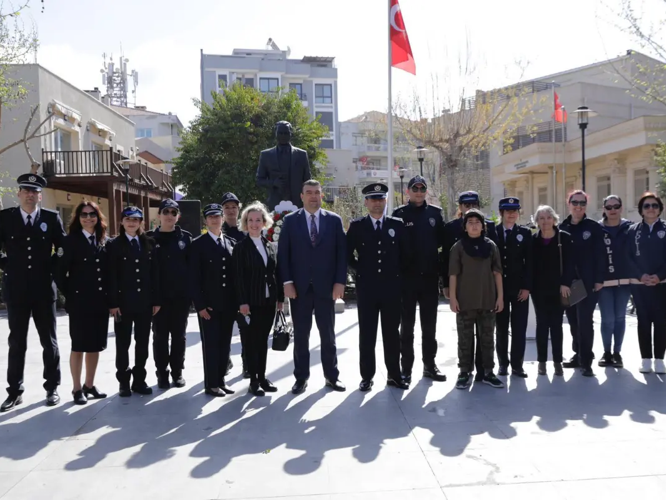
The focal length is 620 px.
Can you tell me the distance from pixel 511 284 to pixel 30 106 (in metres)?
23.0

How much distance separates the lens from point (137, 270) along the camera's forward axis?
234 inches

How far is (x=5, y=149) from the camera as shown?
19.9 metres

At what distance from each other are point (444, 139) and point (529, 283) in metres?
20.8

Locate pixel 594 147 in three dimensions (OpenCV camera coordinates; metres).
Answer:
(11.81, -4.60, 27.84)

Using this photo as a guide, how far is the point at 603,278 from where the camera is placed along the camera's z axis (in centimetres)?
662

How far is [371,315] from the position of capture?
20.1ft

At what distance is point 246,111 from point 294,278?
2496cm

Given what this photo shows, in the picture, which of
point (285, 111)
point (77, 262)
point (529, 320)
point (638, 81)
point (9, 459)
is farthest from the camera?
point (285, 111)

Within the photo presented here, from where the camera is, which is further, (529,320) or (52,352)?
(529,320)

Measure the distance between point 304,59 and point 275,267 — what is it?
2369 inches

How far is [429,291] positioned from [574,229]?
178 cm

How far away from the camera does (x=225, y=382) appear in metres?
6.49

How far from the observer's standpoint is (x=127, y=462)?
423 cm

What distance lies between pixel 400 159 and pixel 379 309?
147ft

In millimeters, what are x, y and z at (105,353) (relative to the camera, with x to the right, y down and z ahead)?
(-3038, 1378, 8404)

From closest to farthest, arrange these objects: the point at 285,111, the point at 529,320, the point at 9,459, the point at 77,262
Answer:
the point at 9,459
the point at 77,262
the point at 529,320
the point at 285,111

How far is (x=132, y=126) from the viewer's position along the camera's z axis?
121ft

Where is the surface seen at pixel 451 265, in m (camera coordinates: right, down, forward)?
(1.17, 0.15, 6.12)

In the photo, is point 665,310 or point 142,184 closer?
point 665,310

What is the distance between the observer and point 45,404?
5.80 m

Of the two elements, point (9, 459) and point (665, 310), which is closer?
point (9, 459)

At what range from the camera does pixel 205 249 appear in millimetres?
6015
